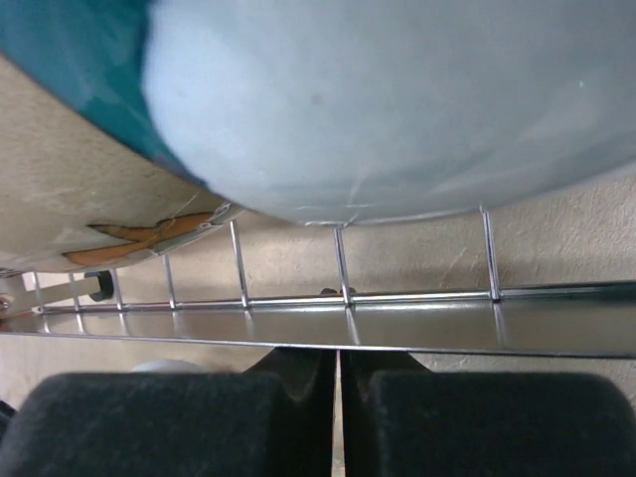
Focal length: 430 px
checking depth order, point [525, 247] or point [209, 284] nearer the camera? point [525, 247]
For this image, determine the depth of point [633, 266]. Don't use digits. one hundred fifteen millimetres
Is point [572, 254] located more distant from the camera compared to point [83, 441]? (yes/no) yes
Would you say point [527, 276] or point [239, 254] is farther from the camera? point [239, 254]
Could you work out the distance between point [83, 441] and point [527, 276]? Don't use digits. one hundred thirty-one millimetres
